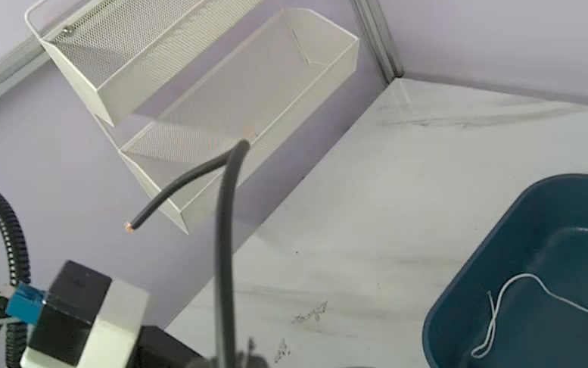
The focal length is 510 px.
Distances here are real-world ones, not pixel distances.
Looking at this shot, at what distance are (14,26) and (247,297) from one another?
1.450 ft

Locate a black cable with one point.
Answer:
[224,252]

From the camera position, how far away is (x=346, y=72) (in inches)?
27.91

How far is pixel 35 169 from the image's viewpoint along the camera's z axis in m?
0.608

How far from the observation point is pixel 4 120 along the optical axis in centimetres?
56.7

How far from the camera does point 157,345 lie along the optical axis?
32.2 centimetres

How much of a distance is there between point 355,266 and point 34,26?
0.478m

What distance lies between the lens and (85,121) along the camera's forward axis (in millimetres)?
631

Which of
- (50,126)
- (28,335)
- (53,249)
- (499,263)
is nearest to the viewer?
(28,335)

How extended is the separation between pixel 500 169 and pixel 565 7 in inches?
8.07

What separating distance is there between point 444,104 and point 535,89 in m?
0.123

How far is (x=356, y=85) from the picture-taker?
0.919m

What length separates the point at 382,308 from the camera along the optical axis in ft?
2.040

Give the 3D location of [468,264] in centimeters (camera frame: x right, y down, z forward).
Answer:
(16.1, 6.6, 53.5)

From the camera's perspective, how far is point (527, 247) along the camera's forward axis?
0.579 metres

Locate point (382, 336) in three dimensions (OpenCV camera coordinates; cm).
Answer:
(8.9, 14.6, 59.9)

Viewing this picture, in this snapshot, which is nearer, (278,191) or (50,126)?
(50,126)

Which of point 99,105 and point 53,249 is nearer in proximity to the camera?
point 99,105
